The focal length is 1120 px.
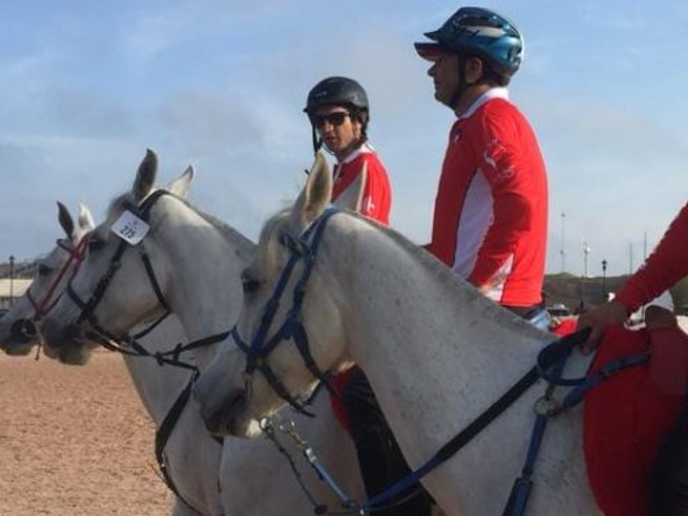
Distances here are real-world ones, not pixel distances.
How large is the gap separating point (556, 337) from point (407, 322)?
52 centimetres

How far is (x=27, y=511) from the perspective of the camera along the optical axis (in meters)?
12.4

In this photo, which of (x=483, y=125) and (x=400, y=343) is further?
(x=483, y=125)

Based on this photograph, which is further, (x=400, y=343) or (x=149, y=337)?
(x=149, y=337)

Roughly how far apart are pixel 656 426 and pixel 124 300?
3.86 m

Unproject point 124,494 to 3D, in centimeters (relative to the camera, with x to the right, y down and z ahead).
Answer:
(-253, 276, 1337)

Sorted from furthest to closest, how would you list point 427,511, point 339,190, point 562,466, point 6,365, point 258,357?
1. point 6,365
2. point 339,190
3. point 427,511
4. point 258,357
5. point 562,466

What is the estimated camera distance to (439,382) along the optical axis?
378cm

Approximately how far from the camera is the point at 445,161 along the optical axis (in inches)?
212

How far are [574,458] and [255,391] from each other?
1.21m

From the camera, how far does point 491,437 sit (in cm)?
360

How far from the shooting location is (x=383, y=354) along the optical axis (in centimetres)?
392

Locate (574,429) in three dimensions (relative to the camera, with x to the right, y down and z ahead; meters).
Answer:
(0.72, 0.54, 3.45)

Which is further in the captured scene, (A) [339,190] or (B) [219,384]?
(A) [339,190]

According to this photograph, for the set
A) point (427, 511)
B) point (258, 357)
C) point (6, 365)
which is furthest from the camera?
point (6, 365)

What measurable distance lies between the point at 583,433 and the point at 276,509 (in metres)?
2.03

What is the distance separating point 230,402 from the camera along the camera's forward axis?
4023mm

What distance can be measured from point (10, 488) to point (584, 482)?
11.6 meters

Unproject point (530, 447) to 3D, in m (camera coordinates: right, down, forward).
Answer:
(0.58, 0.59, 3.45)

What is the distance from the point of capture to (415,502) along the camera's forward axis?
186 inches

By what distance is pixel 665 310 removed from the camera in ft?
11.8

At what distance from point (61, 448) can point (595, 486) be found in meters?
15.0

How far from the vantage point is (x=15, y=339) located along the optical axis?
747cm
